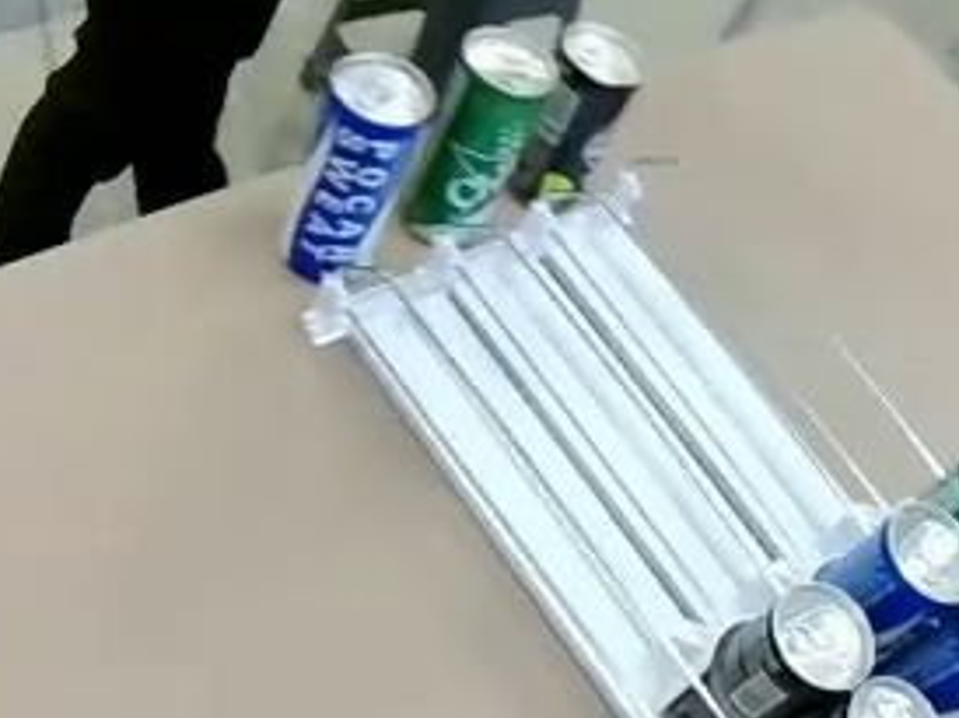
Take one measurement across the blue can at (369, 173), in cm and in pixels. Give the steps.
Physical size ~ 4.6 cm
Opposite edges: (314, 157), (401, 182)
Size in the image = sqrt((401 - 314)**2 + (182 - 157)**2) = 91 px
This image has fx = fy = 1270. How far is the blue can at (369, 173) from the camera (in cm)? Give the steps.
Distance = focal length * physical size / size in the image = 1270 * 4.6 / 91 = 64.2 cm
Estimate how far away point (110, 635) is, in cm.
56.6
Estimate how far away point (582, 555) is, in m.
0.662
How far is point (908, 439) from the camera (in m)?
0.797
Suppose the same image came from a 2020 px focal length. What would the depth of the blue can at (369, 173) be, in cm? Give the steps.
Distance = focal length * physical size / size in the image = 2020 * 4.6 / 91 = 102.1 cm
